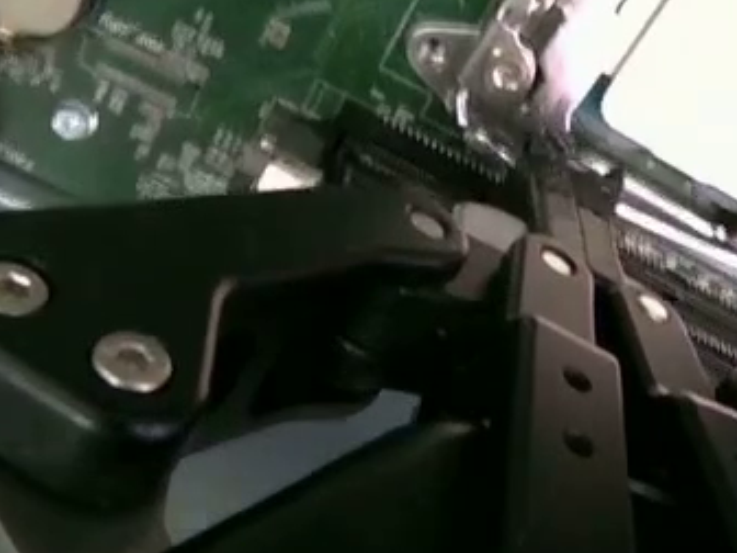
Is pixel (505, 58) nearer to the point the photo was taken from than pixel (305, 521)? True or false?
False
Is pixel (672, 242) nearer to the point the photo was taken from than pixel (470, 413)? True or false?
False
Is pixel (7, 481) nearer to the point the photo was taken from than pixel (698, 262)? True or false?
True
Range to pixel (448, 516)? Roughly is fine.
~78 millimeters
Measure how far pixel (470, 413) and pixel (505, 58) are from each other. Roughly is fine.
~73 millimeters
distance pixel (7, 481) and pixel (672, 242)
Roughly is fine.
~129 millimeters
